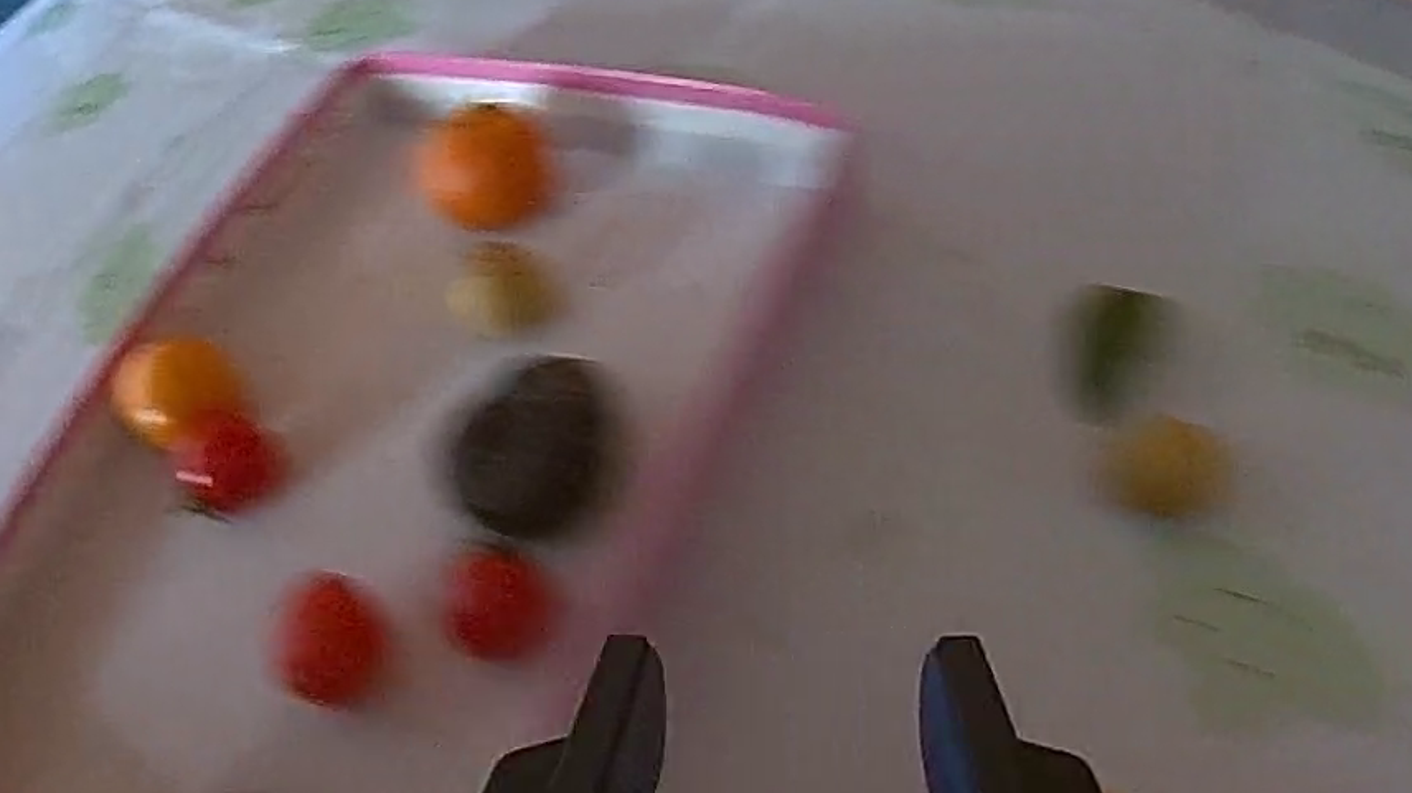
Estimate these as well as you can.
If you set the dark round fruit at pixel 531,452 next to the red tomato at pixel 330,624 on a table, which would be smaller?
Answer:
The red tomato.
Seen from the wrist camera, is moving the dark round fruit at pixel 531,452 toward the small red fruit at pixel 230,460 a move to the right or to the left?
Answer:
Left.
On the screen, to get to the small red fruit at pixel 230,460, which vertical direction does the red tomato at pixel 330,624 need to take?
Answer:
Up.
hey, quick one: which side does the red tomato at pixel 330,624 need to scoot toward to be centred horizontally in the picture?
Answer:
Right.
In the frame, is the small tan fruit at pixel 1163,467 to the right or to the left of the red tomato at pixel 330,624?
Answer:
Right.
On screen, relative to the red tomato at pixel 330,624, is the dark round fruit at pixel 531,452 up or down?
Answer:
Up.
